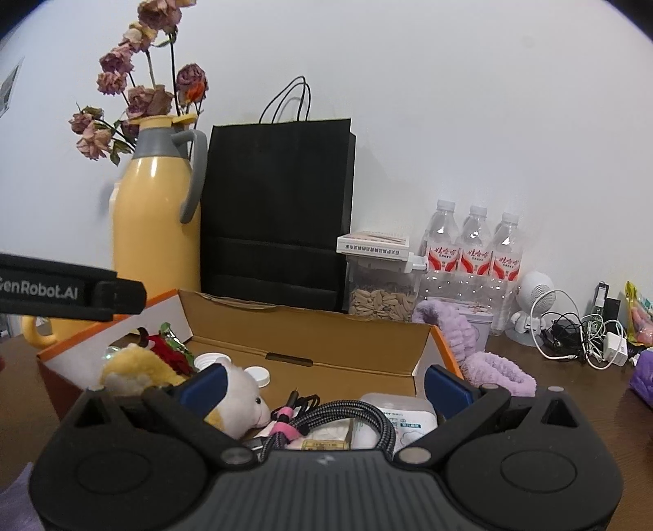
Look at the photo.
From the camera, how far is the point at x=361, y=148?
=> The depth is 504 millimetres.
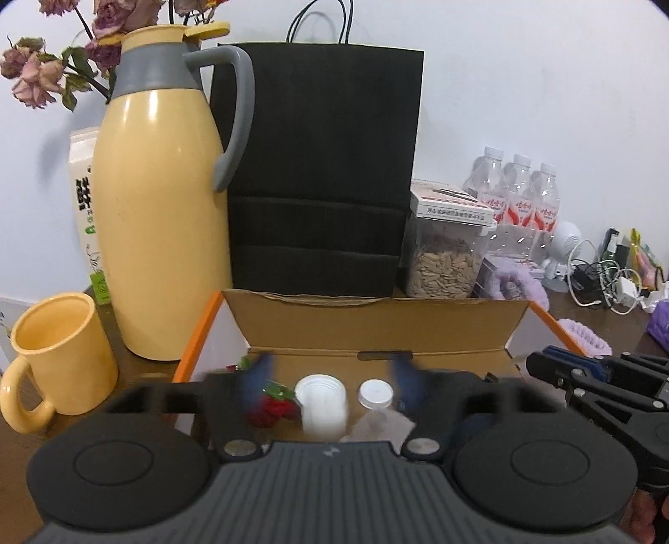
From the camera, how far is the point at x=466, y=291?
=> The depth is 407 millimetres.
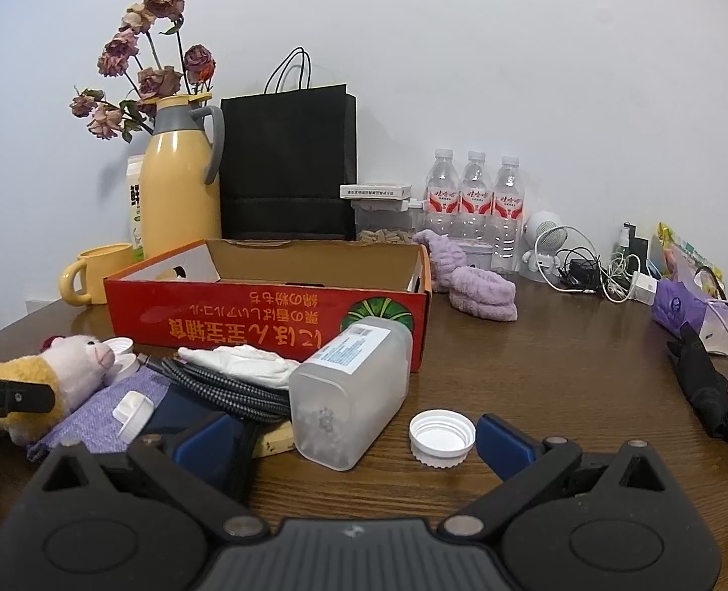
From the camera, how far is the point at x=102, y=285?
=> The depth is 451 millimetres.
